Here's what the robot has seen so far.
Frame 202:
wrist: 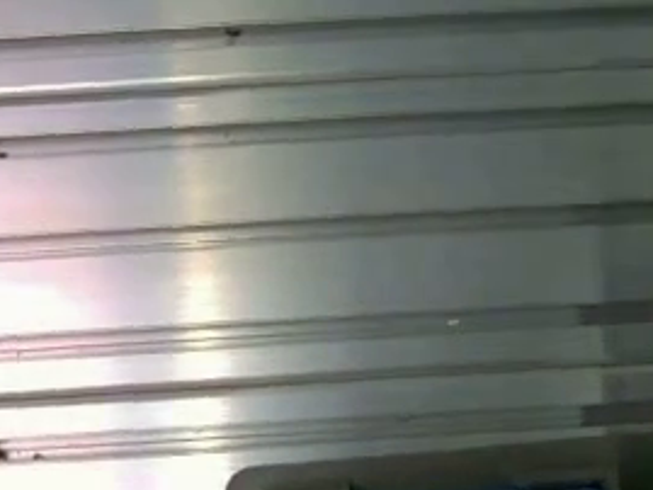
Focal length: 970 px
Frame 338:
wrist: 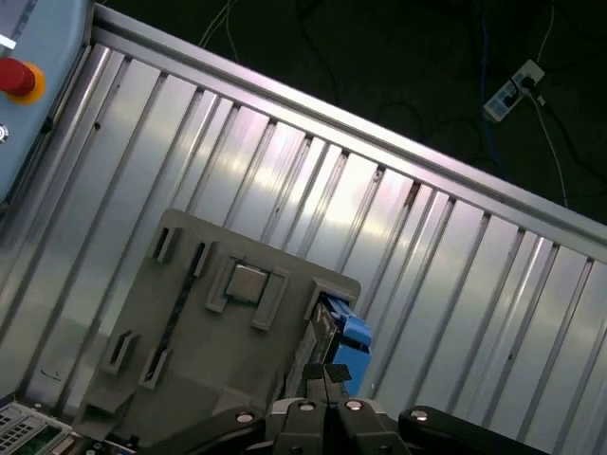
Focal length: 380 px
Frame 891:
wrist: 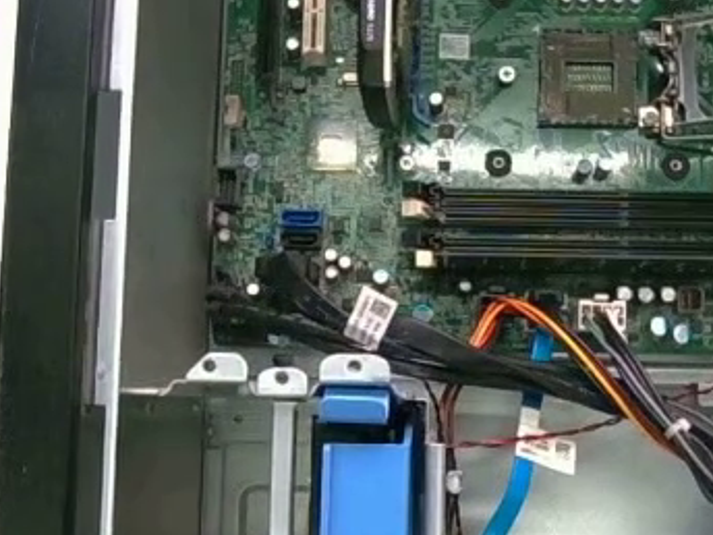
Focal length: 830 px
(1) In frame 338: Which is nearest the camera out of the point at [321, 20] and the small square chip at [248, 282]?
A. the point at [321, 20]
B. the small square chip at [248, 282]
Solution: B. the small square chip at [248, 282]
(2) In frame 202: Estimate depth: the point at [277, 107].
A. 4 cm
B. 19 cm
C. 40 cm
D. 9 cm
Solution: C. 40 cm
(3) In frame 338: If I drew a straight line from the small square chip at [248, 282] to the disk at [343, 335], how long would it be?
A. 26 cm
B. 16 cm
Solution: B. 16 cm
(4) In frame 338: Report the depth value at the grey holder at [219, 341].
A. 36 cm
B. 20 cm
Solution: A. 36 cm
